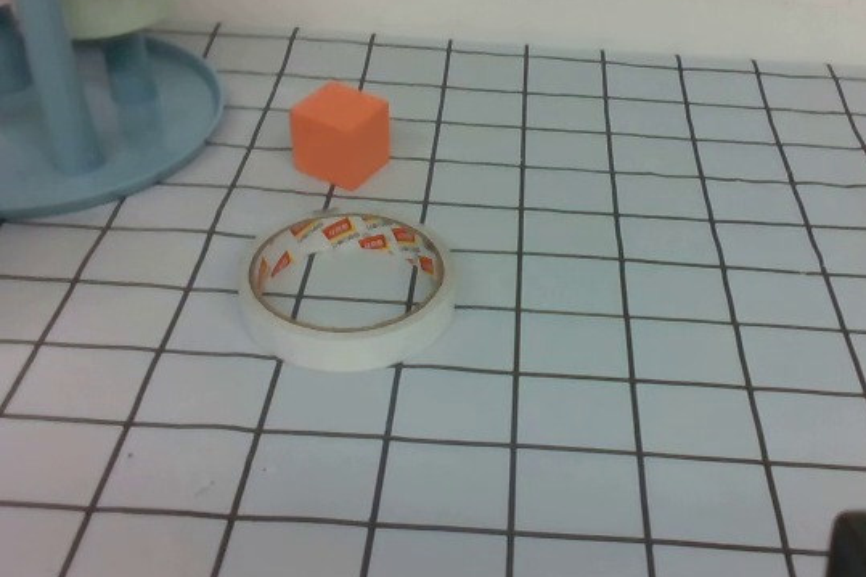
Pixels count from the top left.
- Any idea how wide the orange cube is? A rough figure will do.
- 5 centimeters
